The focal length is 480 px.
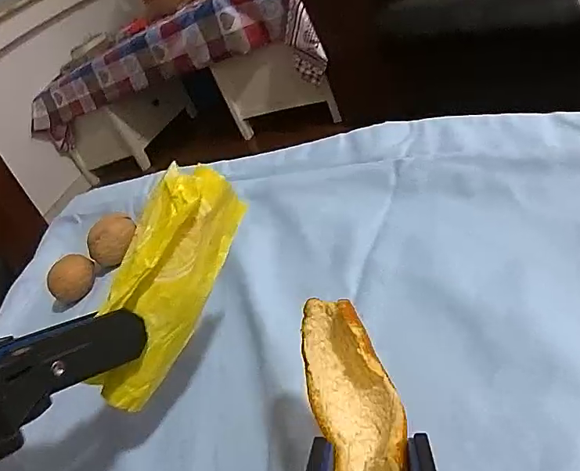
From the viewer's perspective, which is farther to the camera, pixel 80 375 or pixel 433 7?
pixel 433 7

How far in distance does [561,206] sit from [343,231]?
0.363 ft

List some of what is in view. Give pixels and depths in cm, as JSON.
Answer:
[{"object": "peel", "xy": [356, 411], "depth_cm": 11.9}]

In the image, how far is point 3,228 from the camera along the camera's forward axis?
3.357ft

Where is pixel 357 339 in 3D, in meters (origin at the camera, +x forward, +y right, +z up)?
(0.132, 0.019, -0.029)

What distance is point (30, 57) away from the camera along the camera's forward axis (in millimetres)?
1805

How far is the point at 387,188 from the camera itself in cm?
25.8

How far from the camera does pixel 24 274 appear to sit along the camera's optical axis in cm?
38.6

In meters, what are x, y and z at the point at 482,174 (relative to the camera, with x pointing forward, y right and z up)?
(0.234, 0.097, 0.034)

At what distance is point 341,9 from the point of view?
1.19m

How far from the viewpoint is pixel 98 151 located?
6.496 ft

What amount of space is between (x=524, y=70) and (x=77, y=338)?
1.24 meters

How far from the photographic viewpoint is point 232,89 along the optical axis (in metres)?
1.59

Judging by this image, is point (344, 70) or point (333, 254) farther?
point (344, 70)

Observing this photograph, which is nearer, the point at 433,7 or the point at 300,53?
the point at 433,7

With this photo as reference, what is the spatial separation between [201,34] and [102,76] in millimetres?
474

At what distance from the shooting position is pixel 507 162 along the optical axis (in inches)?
9.10

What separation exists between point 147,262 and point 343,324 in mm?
75
